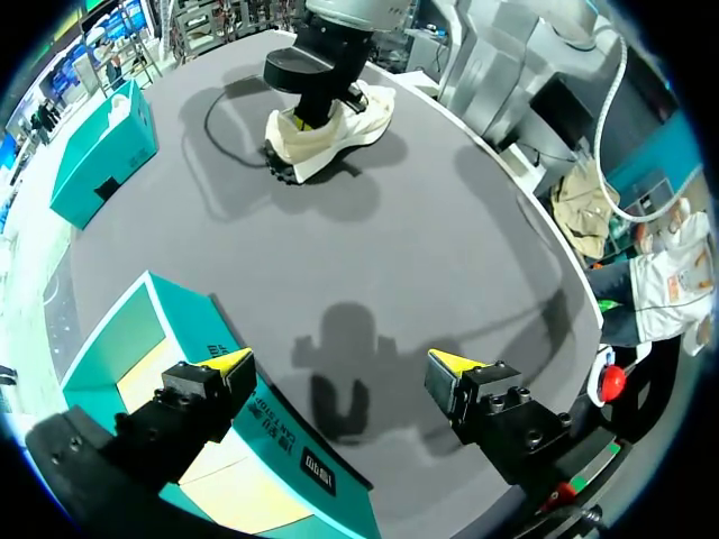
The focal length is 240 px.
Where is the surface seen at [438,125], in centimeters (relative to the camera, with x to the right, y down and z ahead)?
(19.6, -32.6, 44.3)

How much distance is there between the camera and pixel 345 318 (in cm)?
30.9

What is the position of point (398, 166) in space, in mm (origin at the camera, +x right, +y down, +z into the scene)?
(82, -181, 388)

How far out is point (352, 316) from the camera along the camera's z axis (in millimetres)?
310

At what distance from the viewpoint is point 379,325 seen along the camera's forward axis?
1.018 ft

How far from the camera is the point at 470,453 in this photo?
0.856 feet

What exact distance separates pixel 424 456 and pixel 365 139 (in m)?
0.530

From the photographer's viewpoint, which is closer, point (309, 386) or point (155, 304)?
point (155, 304)

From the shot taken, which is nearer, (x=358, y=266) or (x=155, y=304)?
(x=155, y=304)

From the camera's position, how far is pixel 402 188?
1.232 ft

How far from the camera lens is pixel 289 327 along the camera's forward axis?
11.74 inches

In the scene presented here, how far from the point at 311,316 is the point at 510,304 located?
0.324m

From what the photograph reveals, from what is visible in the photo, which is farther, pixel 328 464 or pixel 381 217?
pixel 381 217

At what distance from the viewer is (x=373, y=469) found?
9.77 inches

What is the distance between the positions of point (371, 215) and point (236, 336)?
0.263 metres

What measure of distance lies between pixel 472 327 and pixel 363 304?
0.564ft

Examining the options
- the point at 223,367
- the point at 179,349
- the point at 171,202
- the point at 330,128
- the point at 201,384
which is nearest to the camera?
the point at 201,384

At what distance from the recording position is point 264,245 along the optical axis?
1.069 feet

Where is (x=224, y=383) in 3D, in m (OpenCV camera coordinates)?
(-0.044, 0.040, 0.067)

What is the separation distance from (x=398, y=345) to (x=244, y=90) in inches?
26.18

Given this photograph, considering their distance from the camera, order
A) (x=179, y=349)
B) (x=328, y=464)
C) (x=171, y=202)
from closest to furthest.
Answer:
(x=179, y=349), (x=328, y=464), (x=171, y=202)

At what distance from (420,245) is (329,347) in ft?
0.650

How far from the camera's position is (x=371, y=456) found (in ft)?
0.838
